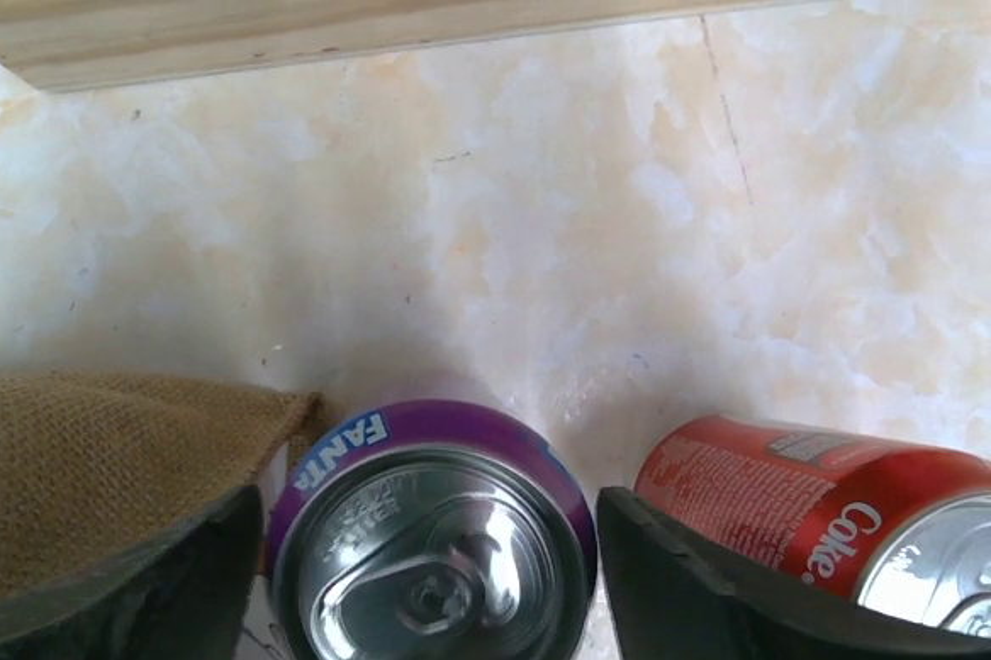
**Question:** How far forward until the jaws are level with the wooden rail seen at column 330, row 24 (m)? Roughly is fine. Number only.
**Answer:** 0.13

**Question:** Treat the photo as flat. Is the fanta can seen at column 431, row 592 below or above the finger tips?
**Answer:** below

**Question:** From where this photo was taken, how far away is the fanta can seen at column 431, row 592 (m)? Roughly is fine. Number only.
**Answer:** 0.11

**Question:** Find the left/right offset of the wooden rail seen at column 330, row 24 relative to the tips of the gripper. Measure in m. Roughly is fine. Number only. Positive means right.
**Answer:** -0.03

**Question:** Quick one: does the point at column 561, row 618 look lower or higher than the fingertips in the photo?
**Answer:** lower

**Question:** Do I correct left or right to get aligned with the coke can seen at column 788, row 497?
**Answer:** right

